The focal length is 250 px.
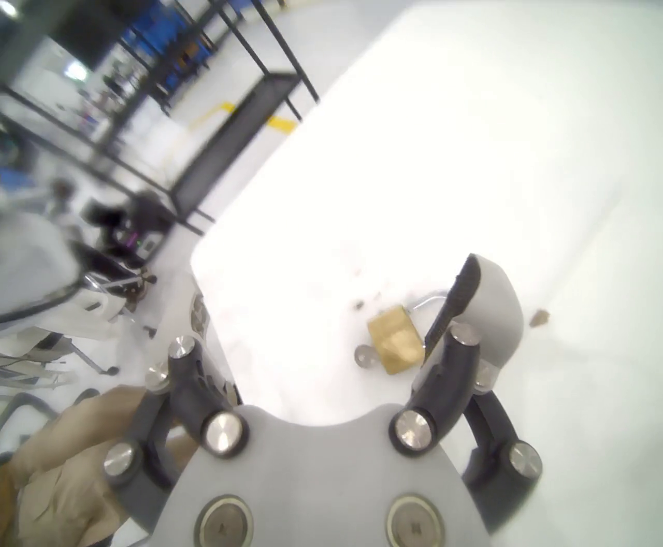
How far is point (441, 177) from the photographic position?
23.5cm

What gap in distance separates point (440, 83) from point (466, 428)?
0.346m

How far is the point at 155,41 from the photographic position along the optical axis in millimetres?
2860

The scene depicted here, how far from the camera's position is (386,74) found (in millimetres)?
344

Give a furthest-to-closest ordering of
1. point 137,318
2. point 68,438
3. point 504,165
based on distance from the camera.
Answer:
point 137,318 → point 68,438 → point 504,165

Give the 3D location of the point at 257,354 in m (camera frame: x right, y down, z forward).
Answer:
(-0.076, 0.100, 0.269)

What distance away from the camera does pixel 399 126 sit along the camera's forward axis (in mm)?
291

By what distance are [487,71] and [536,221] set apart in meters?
0.192

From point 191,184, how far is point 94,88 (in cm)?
321.1

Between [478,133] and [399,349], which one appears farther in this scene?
[478,133]

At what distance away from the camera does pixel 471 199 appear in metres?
0.212

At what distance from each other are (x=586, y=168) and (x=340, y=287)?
0.714 ft

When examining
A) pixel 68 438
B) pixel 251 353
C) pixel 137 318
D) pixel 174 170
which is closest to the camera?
pixel 251 353

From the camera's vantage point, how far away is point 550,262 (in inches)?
6.50

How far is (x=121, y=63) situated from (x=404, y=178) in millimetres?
4223

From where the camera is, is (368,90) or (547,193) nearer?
(547,193)

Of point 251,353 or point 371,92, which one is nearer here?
point 251,353

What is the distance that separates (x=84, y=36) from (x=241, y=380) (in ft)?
13.837

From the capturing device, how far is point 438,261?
0.205 metres

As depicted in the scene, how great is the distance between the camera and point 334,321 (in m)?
0.235

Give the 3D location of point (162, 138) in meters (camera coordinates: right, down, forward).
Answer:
(-2.066, -1.561, 3.038)

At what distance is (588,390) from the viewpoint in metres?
0.130

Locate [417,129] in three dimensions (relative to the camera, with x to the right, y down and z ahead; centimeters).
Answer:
(10.0, -14.8, 27.4)
